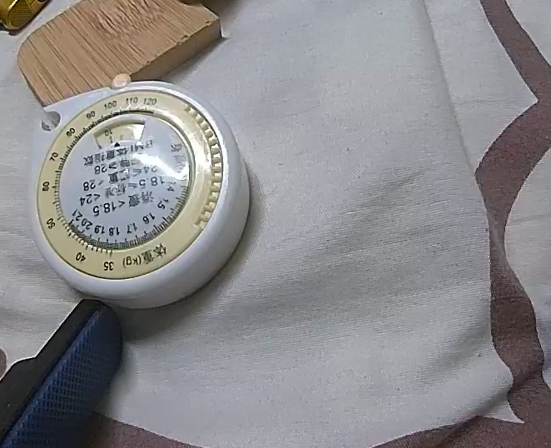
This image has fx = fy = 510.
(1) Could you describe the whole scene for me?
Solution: A cream cloth with curving brown bands covers the surface, and a round white device with a pale yellow numbered ring and Chinese writing rests on it. A light wooden piece sits at the upper left, with a bit of something shiny and gold in the corner. A textured dark blue and black object pokes in at the lower left.
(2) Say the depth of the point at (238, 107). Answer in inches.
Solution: 4.9in
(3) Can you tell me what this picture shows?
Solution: It shows a round white and pale yellow device with a numbered dial, lying on a patterned cloth near a piece of wood and a dark blue and black object.
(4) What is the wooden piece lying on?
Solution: A patterned cloth
